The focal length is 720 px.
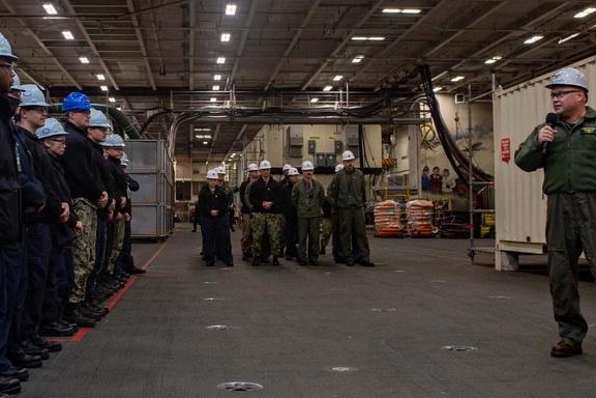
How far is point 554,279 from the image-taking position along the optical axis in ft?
17.7

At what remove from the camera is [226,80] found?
95.9 ft

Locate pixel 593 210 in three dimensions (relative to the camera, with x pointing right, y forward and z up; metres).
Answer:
(2.04, 5.25, -0.08)

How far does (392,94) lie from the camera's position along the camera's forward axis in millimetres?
28484

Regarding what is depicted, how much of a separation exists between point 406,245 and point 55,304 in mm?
15784

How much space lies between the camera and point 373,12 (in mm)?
20413

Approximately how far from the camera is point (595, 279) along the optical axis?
5299 millimetres

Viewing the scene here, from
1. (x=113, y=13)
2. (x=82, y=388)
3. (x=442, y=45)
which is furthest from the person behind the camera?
(x=442, y=45)

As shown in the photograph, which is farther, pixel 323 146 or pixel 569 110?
pixel 323 146

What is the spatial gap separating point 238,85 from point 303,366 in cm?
2624

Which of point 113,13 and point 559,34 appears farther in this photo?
point 559,34

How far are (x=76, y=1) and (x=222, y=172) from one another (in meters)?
7.61

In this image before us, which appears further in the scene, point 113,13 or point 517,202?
point 113,13

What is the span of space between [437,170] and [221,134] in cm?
1912

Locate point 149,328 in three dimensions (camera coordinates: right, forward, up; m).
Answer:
(-1.35, 6.45, -1.17)

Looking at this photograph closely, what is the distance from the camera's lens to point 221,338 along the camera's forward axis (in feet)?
19.5

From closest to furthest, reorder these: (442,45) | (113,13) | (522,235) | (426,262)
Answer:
(522,235) < (426,262) < (113,13) < (442,45)

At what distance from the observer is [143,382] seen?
4338mm

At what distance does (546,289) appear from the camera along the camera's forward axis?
31.0 ft

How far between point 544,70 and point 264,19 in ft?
46.1

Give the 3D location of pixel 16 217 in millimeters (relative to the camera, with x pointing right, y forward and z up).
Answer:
(-1575, 3908, -101)

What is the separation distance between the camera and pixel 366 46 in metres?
24.4

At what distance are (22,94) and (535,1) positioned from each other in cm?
1865
